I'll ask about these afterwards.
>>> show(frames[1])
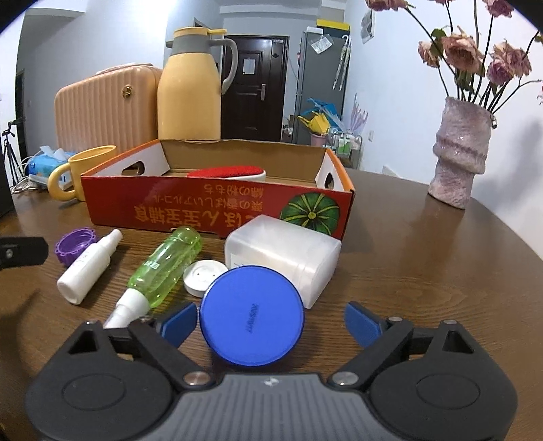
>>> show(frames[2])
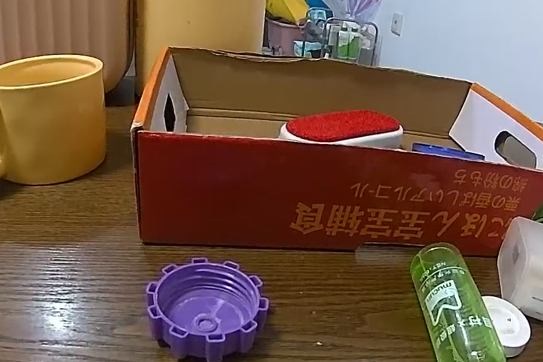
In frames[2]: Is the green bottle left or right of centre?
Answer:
right
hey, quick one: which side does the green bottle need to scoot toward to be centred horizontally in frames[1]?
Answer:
right
